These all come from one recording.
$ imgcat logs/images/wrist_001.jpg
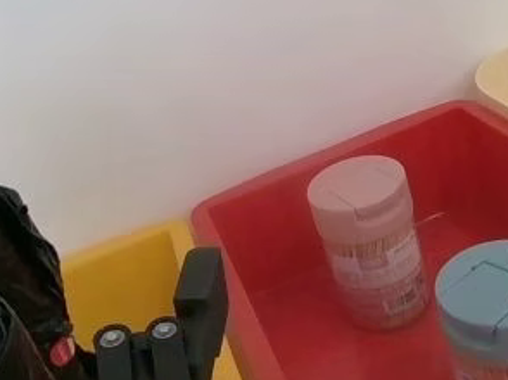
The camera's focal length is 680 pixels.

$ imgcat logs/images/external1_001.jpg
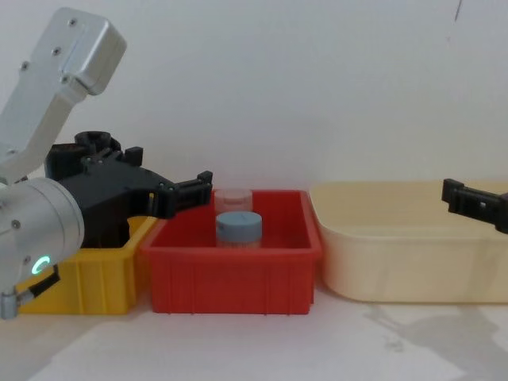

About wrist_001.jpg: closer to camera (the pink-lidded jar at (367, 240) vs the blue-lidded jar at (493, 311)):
blue-lidded jar
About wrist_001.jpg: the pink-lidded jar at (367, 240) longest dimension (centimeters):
9.2
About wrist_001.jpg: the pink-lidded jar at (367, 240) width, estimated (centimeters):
4.8
